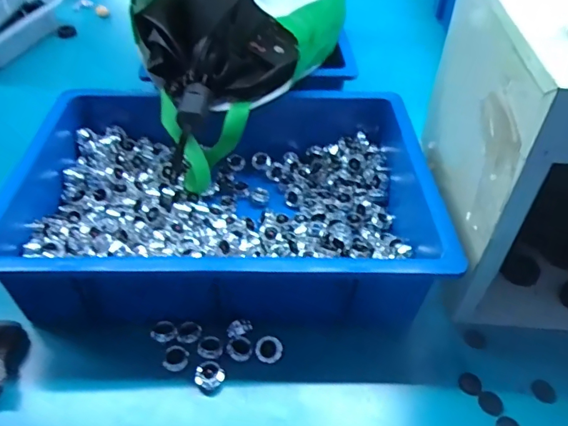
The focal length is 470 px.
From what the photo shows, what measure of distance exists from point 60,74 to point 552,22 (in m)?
1.07

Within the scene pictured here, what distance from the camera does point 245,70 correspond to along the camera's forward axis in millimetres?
621

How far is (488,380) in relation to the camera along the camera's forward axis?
19.12 inches

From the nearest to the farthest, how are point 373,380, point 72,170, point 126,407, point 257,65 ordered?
1. point 126,407
2. point 373,380
3. point 72,170
4. point 257,65

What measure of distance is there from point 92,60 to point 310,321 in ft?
3.51

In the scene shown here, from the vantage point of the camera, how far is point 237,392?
44.6 cm

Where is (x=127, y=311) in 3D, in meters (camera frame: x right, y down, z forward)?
(-0.151, 0.095, 0.452)

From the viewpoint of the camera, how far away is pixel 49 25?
1.00 meters

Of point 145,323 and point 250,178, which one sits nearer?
point 145,323

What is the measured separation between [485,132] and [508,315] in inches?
8.37

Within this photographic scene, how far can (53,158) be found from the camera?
1.863 feet

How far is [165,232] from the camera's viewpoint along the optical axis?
21.11 inches

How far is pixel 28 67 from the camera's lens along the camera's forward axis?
97.2 cm

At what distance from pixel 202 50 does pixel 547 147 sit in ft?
1.29

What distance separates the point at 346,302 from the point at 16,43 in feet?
2.68

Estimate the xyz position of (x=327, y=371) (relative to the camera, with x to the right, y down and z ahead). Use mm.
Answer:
(42, 157, 468)

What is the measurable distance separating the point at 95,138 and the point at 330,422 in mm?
456

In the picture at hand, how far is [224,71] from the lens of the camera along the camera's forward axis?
590mm

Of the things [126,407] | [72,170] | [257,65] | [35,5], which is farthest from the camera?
[35,5]

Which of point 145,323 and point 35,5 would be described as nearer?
point 145,323

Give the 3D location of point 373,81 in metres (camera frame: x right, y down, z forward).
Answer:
(0.129, -0.189, 0.684)

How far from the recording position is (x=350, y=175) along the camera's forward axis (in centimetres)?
64.0

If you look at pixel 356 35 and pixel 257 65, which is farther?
pixel 356 35
